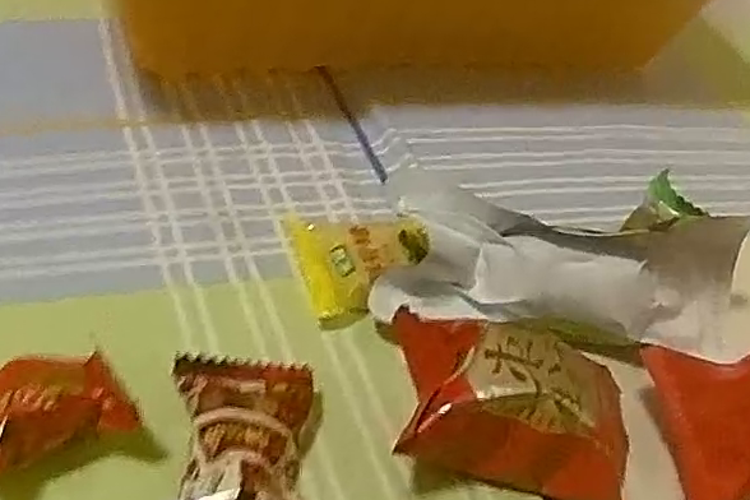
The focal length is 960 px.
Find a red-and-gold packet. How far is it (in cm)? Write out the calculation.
Location: (513, 410)
Opposite edges: (488, 486), (535, 327)
Span in pixels = √((535 − 488)² + (486 − 327)²) = 166 px
Real span ≈ 3.8 cm
Depth = focal length × real span ÷ span in pixels = 960 × 3.8 ÷ 166 = 22.0 cm
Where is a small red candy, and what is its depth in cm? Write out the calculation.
Location: (36, 410)
Opposite edges: (14, 359), (46, 453)
Span in pixels = √((46 − 14)² + (453 − 359)²) = 99 px
Real span ≈ 2.2 cm
Depth = focal length × real span ÷ span in pixels = 960 × 2.2 ÷ 99 = 21.3 cm
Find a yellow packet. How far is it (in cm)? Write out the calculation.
Location: (353, 264)
Opposite edges: (354, 322), (356, 220)
Span in pixels = √((356 − 354)² + (322 − 220)²) = 102 px
Real span ≈ 2.8 cm
Depth = focal length × real span ÷ span in pixels = 960 × 2.8 ÷ 102 = 26.4 cm
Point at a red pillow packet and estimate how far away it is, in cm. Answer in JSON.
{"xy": [748, 438], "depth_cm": 20.9}
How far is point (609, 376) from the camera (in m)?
0.223
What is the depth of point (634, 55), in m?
0.345
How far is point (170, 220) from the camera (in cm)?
27.0
